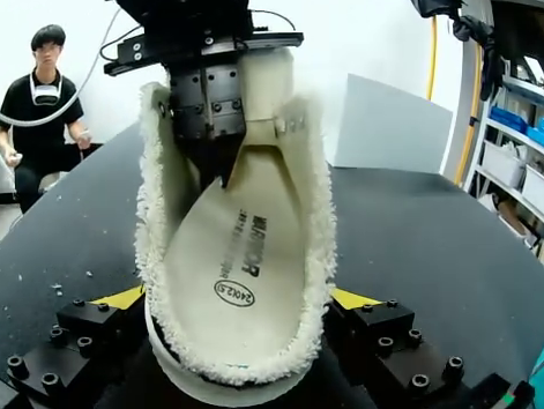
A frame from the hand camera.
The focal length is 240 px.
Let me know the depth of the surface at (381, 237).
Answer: The surface at (381, 237) sits about 8.1in away.
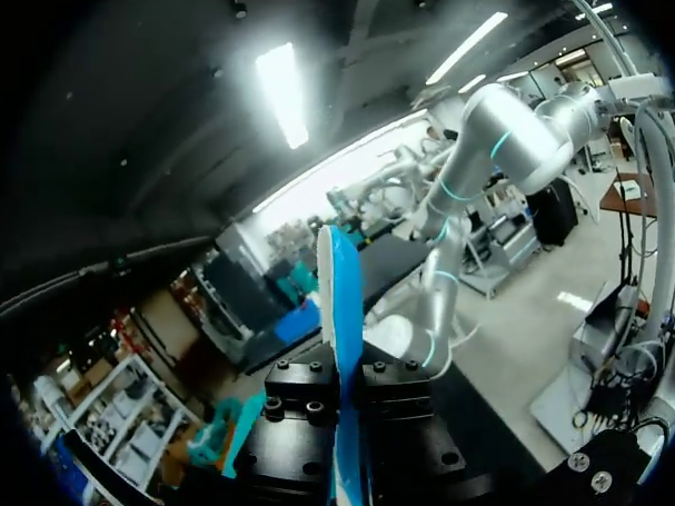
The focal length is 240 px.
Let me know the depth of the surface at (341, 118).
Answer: The surface at (341, 118) sits about 148.4in away.
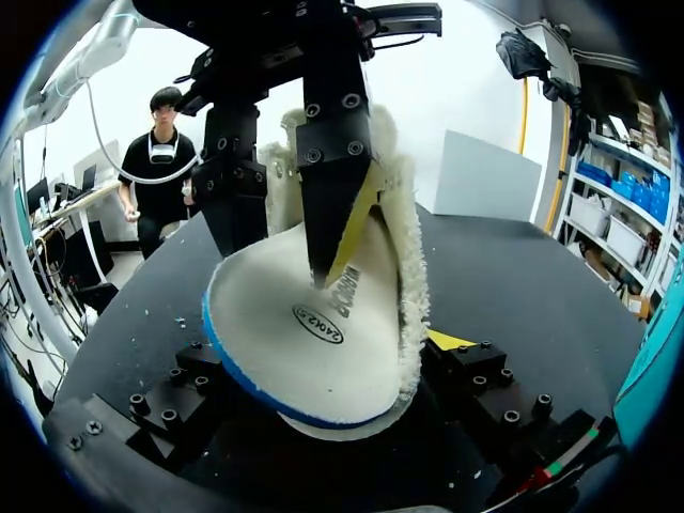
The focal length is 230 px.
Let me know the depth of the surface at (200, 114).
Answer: The surface at (200, 114) sits about 46.9in away.
